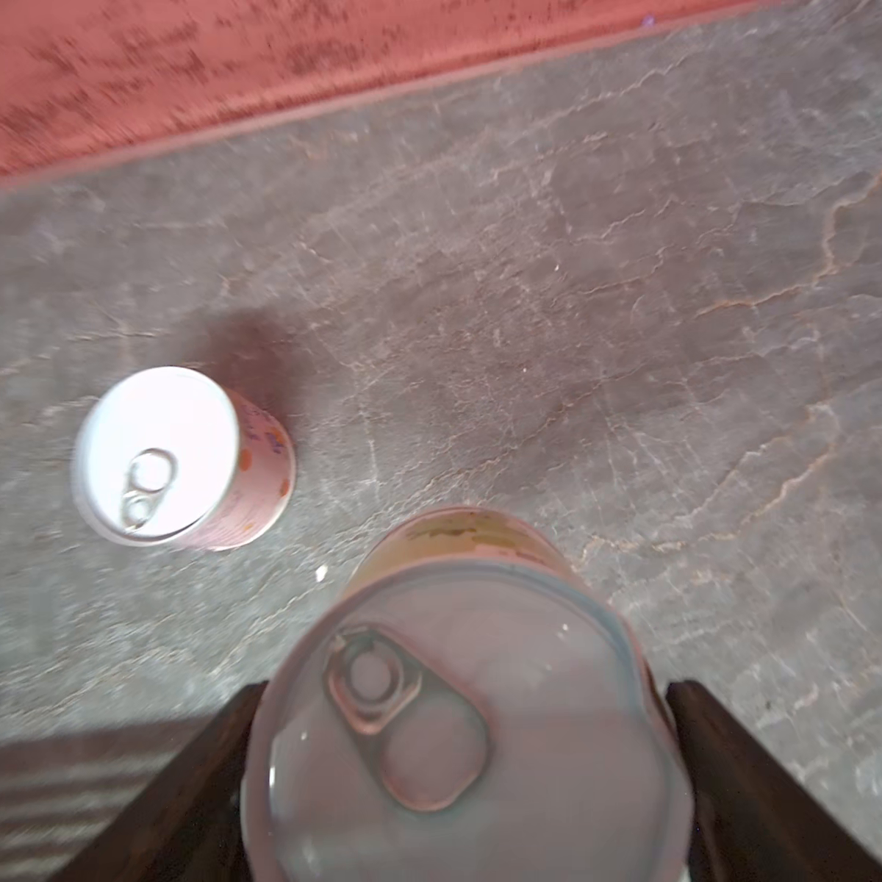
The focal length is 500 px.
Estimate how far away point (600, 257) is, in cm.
29.0
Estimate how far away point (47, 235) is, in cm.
33.2
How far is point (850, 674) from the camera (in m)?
0.229
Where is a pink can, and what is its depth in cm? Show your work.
Location: (184, 461)
Endpoints: (180, 544), (188, 370)
Apparent size = √((188 - 180)² + (544 - 370)²) = 174 px
Physical size ≈ 7.3 cm
Distance = focal length · physical size / apparent size = 500 · 7.3 / 174 = 21.0 cm
